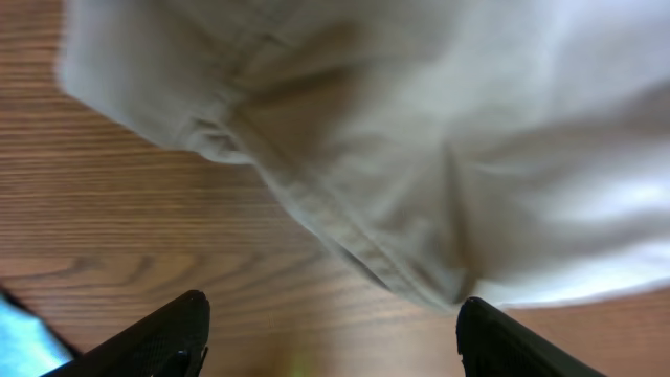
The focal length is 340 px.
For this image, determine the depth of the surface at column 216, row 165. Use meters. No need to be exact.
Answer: About 0.15 m.
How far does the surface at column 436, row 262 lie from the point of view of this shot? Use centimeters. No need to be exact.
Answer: Looks like 18 cm.
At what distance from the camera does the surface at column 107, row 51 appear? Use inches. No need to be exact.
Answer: Roughly 5 in from the viewpoint.
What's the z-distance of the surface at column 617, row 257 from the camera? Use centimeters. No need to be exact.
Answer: Close to 17 cm.
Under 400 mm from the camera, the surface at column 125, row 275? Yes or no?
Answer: yes
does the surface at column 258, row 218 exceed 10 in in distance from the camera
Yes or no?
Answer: no
